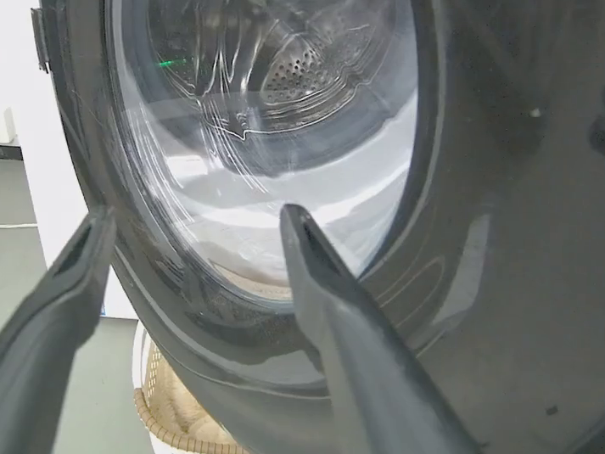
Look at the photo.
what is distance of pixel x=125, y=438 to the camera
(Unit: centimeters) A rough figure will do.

Around 53 cm.

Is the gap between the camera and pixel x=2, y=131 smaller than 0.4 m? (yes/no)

No.

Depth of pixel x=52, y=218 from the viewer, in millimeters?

Around 516 mm.

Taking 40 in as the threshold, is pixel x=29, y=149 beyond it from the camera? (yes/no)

No.

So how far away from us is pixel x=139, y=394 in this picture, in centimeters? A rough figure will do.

Around 43 cm.

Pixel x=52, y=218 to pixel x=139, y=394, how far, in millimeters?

Around 268 mm.

